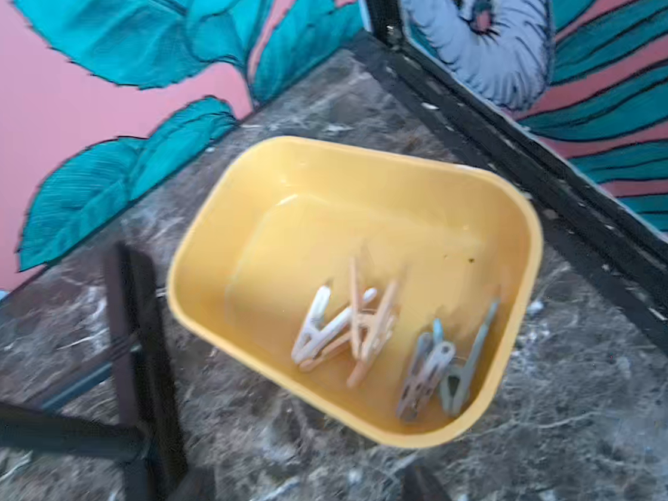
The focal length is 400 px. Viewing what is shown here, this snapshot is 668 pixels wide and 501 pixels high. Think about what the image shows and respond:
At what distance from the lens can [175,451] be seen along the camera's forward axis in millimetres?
298

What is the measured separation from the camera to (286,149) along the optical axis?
33.5 cm

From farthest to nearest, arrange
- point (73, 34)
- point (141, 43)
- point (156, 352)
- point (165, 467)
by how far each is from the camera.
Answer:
point (141, 43) > point (73, 34) > point (156, 352) > point (165, 467)

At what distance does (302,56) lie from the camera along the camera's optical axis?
0.494 m

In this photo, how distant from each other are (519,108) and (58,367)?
0.509m

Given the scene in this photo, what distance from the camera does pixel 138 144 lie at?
18.33 inches

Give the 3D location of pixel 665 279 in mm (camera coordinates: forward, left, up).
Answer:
(281, -216, -18)

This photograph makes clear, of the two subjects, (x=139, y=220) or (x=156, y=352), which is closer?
(x=156, y=352)

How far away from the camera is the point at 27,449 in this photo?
21.0 centimetres

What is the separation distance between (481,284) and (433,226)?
54 millimetres

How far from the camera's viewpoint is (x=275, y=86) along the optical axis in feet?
1.645

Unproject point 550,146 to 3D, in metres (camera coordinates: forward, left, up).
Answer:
(0.367, -0.188, 0.085)

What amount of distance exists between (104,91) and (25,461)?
0.351 metres

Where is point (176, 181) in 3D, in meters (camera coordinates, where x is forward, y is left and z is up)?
(0.457, 0.186, 0.074)

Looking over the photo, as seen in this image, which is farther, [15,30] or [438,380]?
[15,30]

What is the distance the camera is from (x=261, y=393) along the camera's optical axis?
1.021 ft

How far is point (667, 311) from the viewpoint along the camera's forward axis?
0.870 feet

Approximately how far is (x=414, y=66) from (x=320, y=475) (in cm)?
39.7

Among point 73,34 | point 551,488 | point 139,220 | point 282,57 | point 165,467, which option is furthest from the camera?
point 282,57

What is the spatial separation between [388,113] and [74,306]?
0.385 meters

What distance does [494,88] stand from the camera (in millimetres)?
407

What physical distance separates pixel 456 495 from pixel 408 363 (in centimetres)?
7.6
